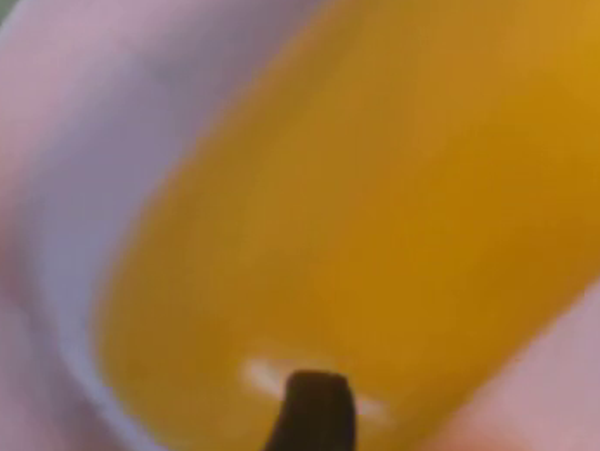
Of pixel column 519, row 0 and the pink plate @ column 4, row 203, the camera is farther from the pink plate @ column 4, row 203.
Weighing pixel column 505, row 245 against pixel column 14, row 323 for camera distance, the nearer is pixel column 505, row 245.
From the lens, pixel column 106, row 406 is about 0.230 metres away.
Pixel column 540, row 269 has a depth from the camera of 0.162 metres.
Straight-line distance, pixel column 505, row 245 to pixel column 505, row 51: 0.029 metres.
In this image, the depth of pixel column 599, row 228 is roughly 0.159 metres.
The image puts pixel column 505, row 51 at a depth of 0.148 metres.
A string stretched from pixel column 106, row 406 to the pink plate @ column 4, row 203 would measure 0.053 metres.
